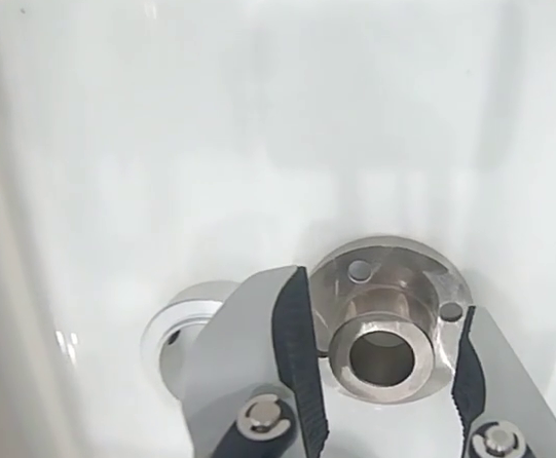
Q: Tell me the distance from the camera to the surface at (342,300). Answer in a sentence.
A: Looking through the camera, the surface at (342,300) is about 5.1 inches away.
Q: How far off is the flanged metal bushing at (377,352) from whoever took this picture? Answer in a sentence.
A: The z-distance from the camera to the flanged metal bushing at (377,352) is 5.0 inches.
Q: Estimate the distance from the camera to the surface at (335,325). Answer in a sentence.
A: Seen from the camera, the surface at (335,325) lies at a depth of 5.1 inches.
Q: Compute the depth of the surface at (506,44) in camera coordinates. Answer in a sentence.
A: The distance from the camera to the surface at (506,44) comes out to 4.9 inches.
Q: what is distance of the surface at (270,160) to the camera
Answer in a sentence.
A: The photo places the surface at (270,160) at a depth of 5.9 inches.
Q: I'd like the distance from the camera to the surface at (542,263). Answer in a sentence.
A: Measured from the camera, the surface at (542,263) is 5.4 inches away.
